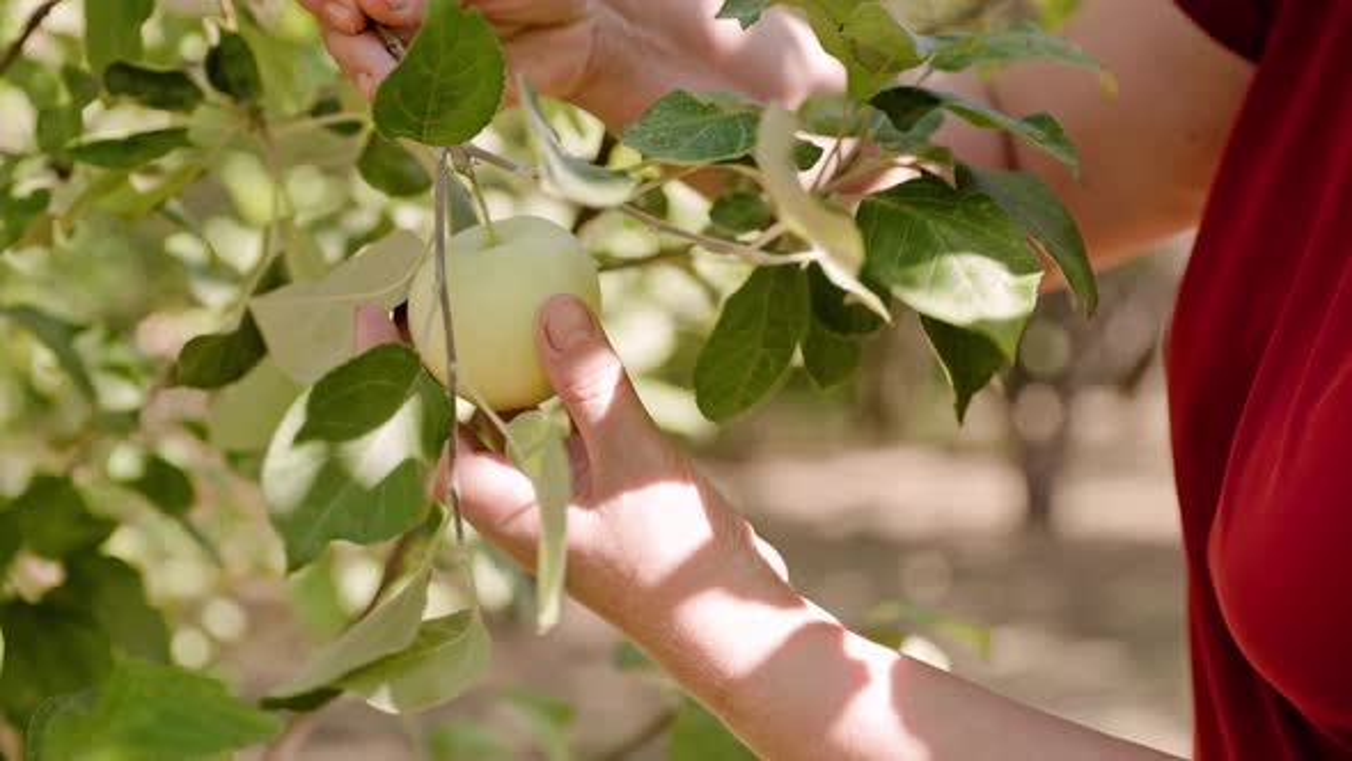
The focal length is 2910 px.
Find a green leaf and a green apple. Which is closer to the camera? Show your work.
Green leaf: at (551, 503), depth ≈ 89.9 cm
Green apple: at (498, 306), depth ≈ 102.5 cm
Comparison: 89.9 < 102.5
Closer to the camera: green leaf
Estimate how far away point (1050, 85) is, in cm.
140.1
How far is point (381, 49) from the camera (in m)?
1.15
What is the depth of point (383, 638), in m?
0.96
